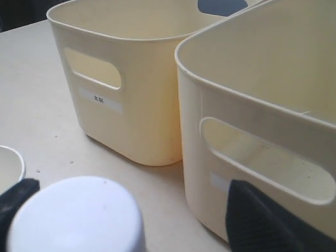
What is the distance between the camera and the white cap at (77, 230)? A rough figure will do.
8 centimetres.
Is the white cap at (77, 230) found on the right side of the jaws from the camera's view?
No.
